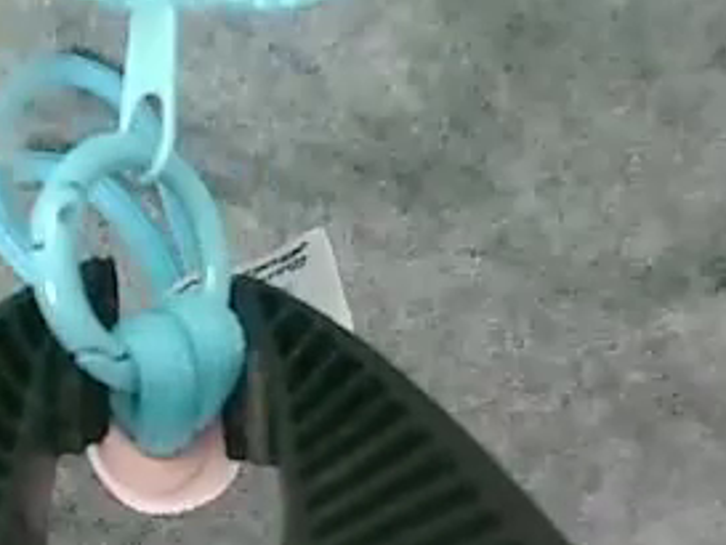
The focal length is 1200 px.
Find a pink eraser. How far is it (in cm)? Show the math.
Pixel: (158, 487)
Endpoints: (97, 471), (238, 468)
Span in pixels = √((238 - 97)² + (471 - 468)²) = 141 px
Real span ≈ 1.5 cm
Depth = focal length · real span / span in pixels = 1200 · 1.5 / 141 = 12.8 cm
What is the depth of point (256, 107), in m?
0.213
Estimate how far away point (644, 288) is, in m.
0.227
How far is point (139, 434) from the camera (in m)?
0.123
